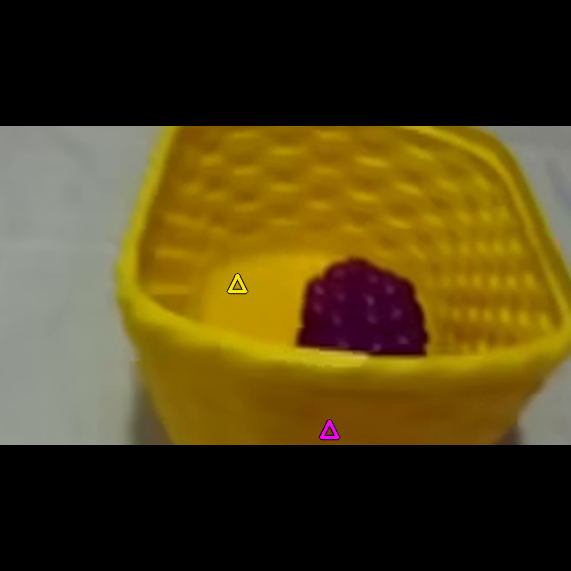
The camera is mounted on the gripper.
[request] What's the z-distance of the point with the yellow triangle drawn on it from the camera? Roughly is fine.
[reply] 46 centimeters
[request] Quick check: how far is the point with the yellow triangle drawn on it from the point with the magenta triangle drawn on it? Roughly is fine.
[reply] 19 centimeters
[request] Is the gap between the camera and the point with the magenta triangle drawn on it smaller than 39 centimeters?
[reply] yep
